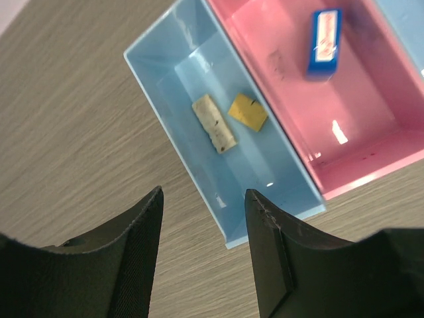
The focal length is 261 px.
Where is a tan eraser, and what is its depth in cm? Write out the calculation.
Location: (247, 112)
Opposite edges: (233, 102), (265, 122)
Apparent size = √((265 - 233)² + (122 - 102)²) = 38 px
Real size ≈ 3.5 cm
Depth = focal length · real size / apparent size = 261 · 3.5 / 38 = 24.0 cm
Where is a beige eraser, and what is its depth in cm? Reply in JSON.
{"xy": [213, 123], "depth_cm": 24.9}
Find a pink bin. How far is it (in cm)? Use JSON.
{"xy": [278, 59], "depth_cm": 22.5}
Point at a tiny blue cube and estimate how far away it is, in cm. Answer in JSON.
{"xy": [323, 44], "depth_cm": 16.4}
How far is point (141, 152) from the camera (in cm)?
28.8
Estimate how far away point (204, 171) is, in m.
0.219
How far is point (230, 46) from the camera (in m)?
0.169
